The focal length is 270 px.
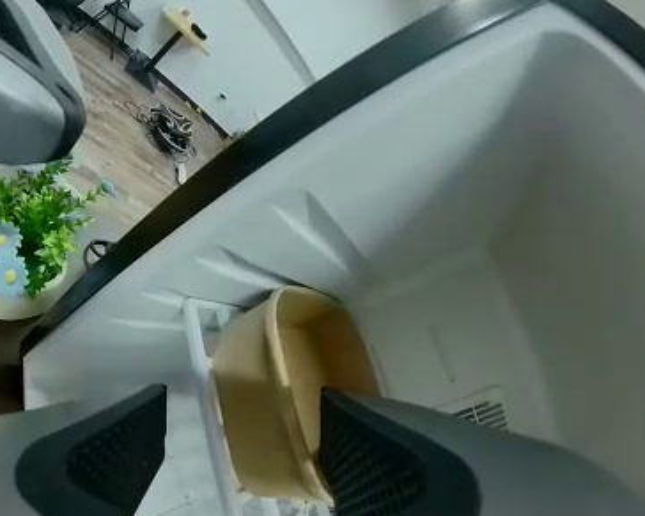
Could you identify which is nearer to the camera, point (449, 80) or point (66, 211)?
point (449, 80)

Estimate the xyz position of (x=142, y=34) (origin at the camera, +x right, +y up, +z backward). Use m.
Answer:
(-1.661, 2.357, -1.859)

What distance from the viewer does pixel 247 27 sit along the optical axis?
2272 millimetres

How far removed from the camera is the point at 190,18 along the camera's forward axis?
1953 mm

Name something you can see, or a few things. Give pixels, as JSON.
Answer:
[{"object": "container", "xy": [280, 392]}]

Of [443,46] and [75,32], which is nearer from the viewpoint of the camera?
[443,46]

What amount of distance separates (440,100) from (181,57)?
11.059ft

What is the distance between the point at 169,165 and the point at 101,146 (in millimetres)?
636

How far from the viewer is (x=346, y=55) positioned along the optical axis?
9.569 feet

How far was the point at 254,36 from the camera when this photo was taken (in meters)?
2.383

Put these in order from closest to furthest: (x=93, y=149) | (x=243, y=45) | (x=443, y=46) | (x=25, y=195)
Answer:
(x=443, y=46)
(x=25, y=195)
(x=93, y=149)
(x=243, y=45)

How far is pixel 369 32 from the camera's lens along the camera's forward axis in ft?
8.988

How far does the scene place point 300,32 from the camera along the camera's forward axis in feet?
8.239

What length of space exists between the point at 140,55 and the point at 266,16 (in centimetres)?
139.4

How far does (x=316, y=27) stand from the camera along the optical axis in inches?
98.87

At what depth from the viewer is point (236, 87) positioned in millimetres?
2809

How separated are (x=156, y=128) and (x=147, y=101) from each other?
55.8 centimetres

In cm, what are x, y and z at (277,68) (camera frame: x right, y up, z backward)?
(-41.8, 225.0, -279.3)
